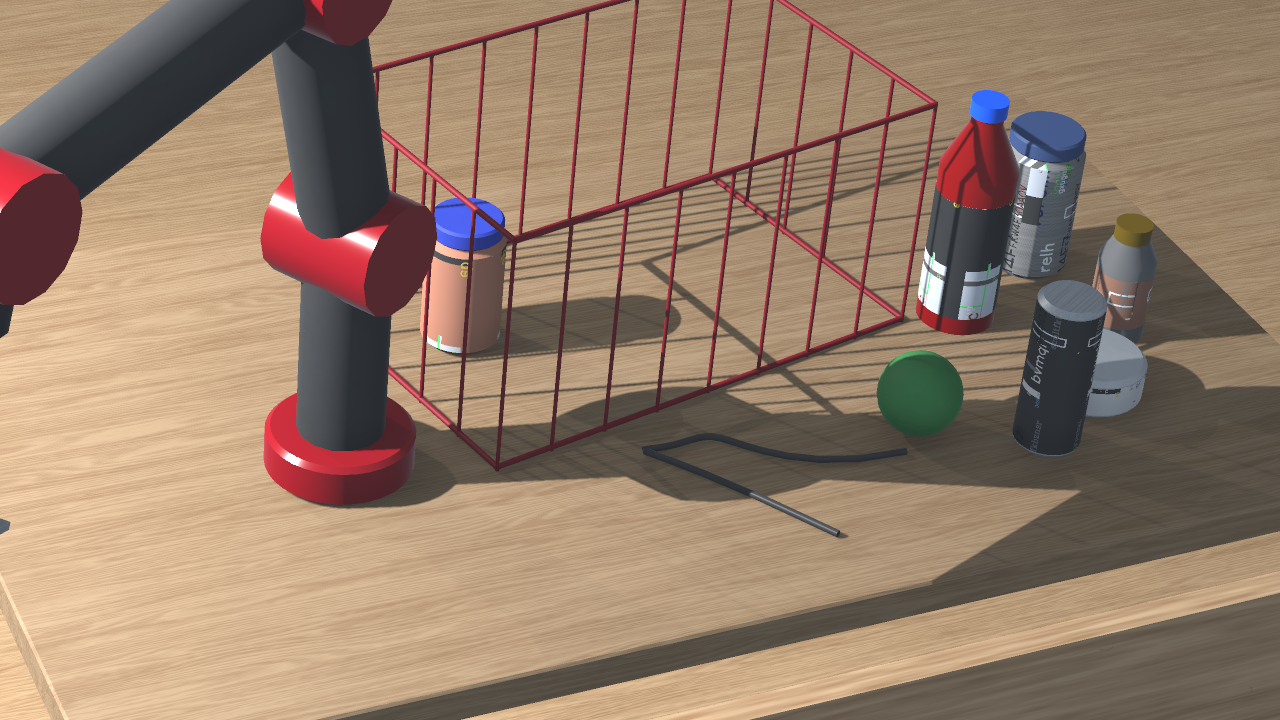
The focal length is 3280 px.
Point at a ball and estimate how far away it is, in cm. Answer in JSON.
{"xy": [920, 393], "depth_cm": 249.2}
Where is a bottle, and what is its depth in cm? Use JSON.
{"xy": [1127, 275], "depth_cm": 262.9}
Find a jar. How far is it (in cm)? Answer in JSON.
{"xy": [1044, 192], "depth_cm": 268.4}
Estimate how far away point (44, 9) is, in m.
4.779
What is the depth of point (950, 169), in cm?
258.9
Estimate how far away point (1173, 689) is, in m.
2.149
